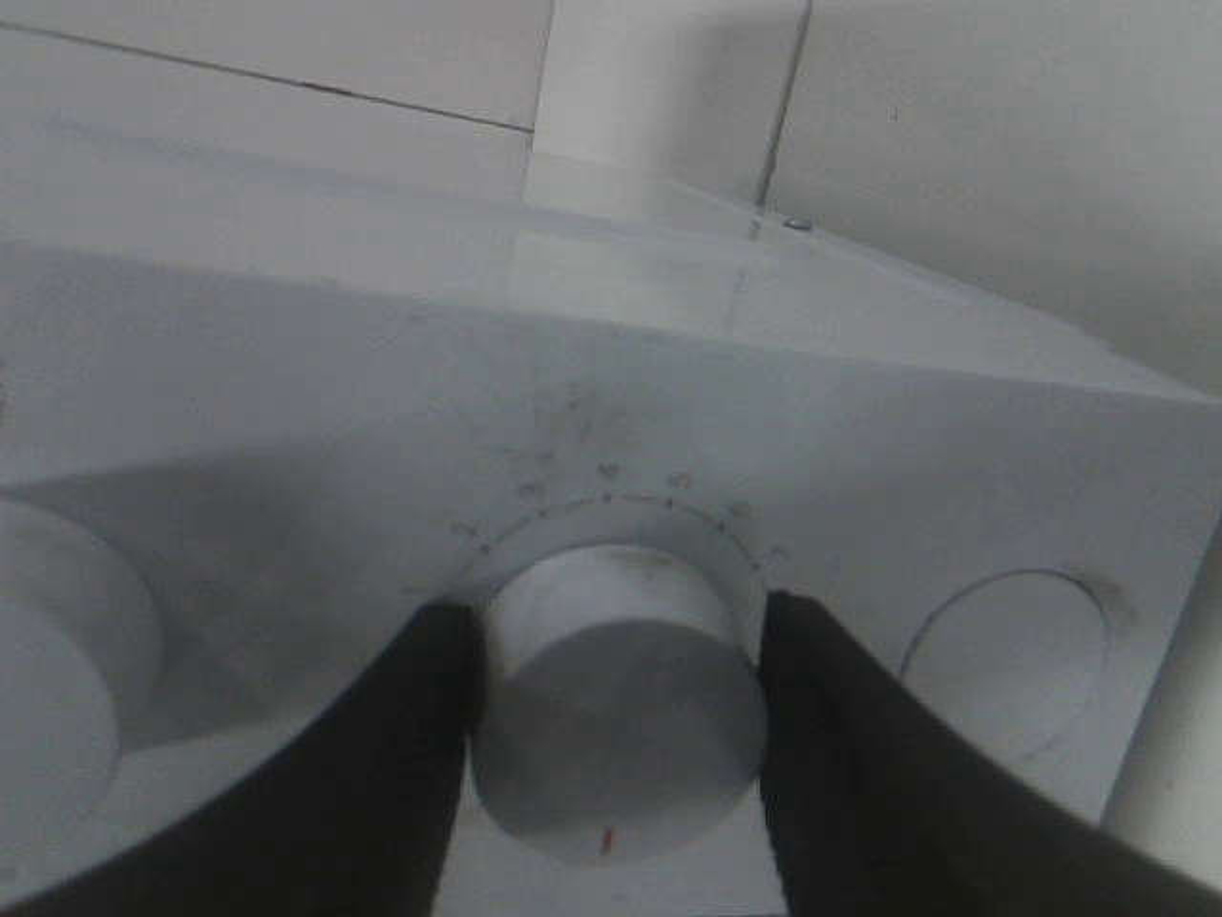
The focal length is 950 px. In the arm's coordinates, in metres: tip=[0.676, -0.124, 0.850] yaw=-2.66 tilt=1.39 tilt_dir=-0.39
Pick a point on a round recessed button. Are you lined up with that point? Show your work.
Round recessed button: at (1012, 661)
Where the gripper would land if it went straight down: (612, 670)
Offset right in the picture ≈ -0.003 m
Offset up in the picture ≈ 0.006 m
Picture right, in the arm's axes = (cos(yaw), sin(yaw)) = (cos(-2.66), sin(-2.66)) = (-0.886, -0.463)
Picture up, in the arm's axes = (-sin(yaw), cos(yaw)) = (0.463, -0.886)
Move = offset right × picture right + offset up × picture up = -0.003 × (-0.886, -0.463) + 0.006 × (0.463, -0.886) = (0.005, -0.004) m
Target = tip + move = (0.676, -0.124) + (0.005, -0.004) = (0.681, -0.128) m
Distance to move = √(0.005² + (-0.004)²) = 0.006 m
Lined up (within 0.02 m)? 0.006 < 0.02, so yes
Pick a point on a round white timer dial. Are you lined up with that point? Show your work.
Round white timer dial: at (615, 696)
Where the gripper would land if it went straight down: (612, 670)
Offset right in the picture ≈ 0.010 m
Offset up in the picture ≈ -0.005 m
Picture right, in the arm's axes = (cos(yaw), sin(yaw)) = (cos(-2.66), sin(-2.66)) = (-0.886, -0.463)
Picture up, in the arm's axes = (-sin(yaw), cos(yaw)) = (0.463, -0.886)
Move = offset right × picture right + offset up × picture up = 0.010 × (-0.886, -0.463) + (-0.005) × (0.463, -0.886) = (-0.011, 0.000) m
Target = tip + move = (0.676, -0.124) + (-0.011, 0.000) = (0.665, -0.124) m
Distance to move = √((-0.011)² + 0.000²) = 0.011 m
Lined up (within 0.02 m)? 0.011 < 0.02, so yes
